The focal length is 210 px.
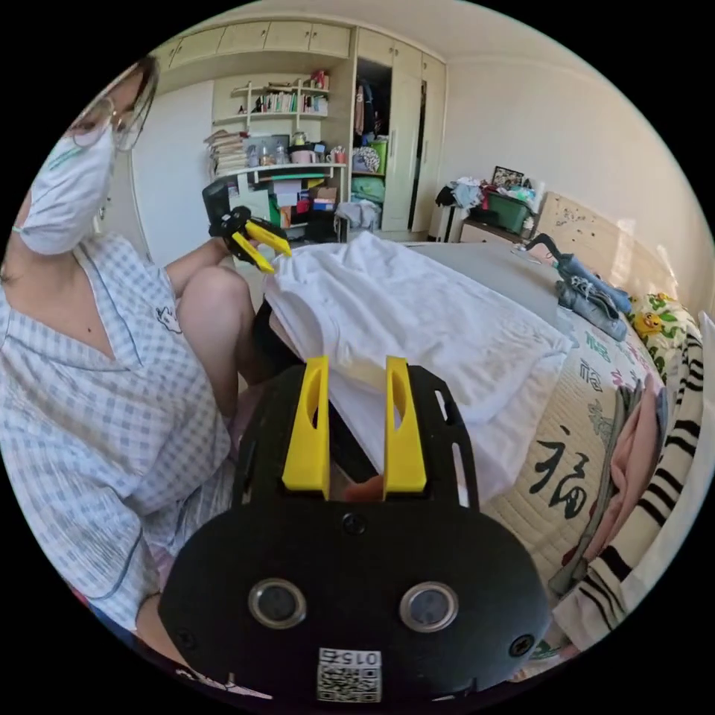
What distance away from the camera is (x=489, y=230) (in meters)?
1.268

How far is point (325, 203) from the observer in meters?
1.532

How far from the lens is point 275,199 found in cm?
146.7

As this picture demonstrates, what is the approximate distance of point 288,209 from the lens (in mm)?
1583

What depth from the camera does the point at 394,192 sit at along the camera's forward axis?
5.577ft

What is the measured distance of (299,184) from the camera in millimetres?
1492

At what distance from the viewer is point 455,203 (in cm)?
137.4

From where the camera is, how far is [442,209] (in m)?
1.538

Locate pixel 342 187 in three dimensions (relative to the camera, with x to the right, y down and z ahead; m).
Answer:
(-0.103, -1.556, 1.504)

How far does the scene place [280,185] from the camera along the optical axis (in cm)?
138.8
